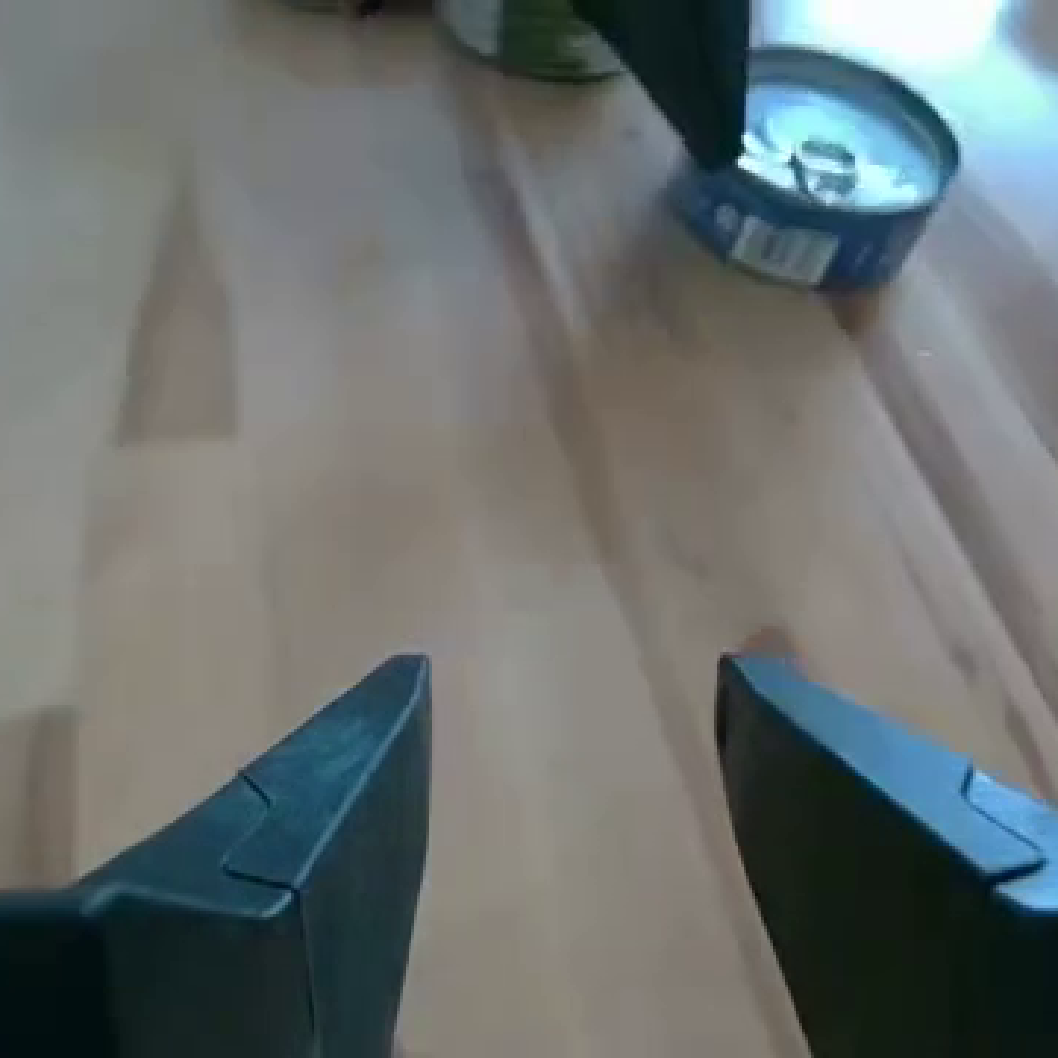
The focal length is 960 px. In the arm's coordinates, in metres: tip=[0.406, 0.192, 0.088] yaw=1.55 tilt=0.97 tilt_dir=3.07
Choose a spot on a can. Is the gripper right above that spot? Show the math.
Can: at (815, 210)
Spot straight below the gripper: (517, 904)
Gap right in the picture ~ 0.087 m
Gap up in the picture ~ 0.192 m
Picture right, in the arm's axes = (cos(yaw), sin(yaw)) = (cos(1.55), sin(1.55)) = (0.021, 1.000)
Picture up, in the arm's axes = (-sin(yaw), cos(yaw)) = (-1.000, 0.021)
Move = gap right * picture right + gap up * picture up = 0.087 * (0.021, 1.000) + 0.192 * (-1.000, 0.021) = (-0.190, 0.091) m
Goal = tip + move = (0.406, 0.192) + (-0.190, 0.091) = (0.216, 0.283) m
Distance to move = sqrt((-0.190)**2 + 0.091**2) = 0.211 m
Lined up (within 0.02 m)? 0.211 >= 0.02, so no
